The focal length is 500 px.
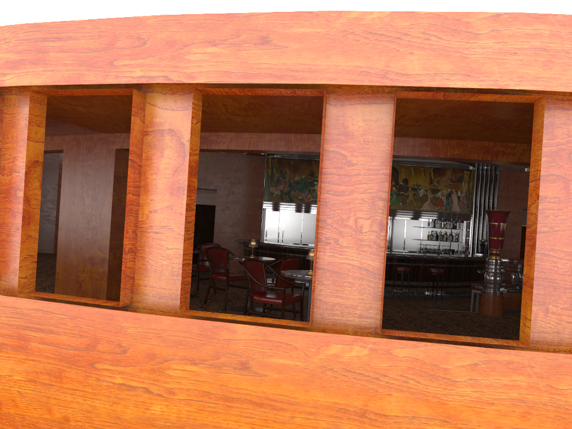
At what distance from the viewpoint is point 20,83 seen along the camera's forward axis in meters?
3.50

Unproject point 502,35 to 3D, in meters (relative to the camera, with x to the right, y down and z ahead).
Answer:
(1.22, -1.01, 2.85)

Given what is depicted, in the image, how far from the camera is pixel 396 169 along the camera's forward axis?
15.1 m

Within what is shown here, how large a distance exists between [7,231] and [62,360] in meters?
1.14

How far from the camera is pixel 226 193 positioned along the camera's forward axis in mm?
14812

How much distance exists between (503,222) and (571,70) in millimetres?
5280

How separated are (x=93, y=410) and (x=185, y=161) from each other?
1.73m

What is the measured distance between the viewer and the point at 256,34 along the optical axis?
121 inches

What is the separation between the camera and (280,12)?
3.04 meters

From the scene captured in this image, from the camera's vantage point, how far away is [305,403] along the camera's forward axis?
116 inches

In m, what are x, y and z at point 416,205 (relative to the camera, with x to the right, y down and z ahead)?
(3.92, -0.28, 15.04)

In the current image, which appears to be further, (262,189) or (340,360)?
(262,189)

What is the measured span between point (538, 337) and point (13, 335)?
3437 millimetres

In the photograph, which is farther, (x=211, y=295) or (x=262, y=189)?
(x=262, y=189)

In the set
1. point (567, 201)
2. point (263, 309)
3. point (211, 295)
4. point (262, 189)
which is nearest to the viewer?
point (567, 201)

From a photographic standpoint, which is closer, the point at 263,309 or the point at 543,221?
the point at 543,221

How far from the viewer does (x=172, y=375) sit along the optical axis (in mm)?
3120

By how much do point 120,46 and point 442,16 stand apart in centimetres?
201

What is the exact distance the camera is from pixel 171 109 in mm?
3408

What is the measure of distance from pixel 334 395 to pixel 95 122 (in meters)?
4.38

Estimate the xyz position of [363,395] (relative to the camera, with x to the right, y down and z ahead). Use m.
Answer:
(0.45, 1.05, 2.90)

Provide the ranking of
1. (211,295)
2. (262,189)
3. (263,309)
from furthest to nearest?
(262,189), (211,295), (263,309)

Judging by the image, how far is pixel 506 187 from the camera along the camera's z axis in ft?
48.3
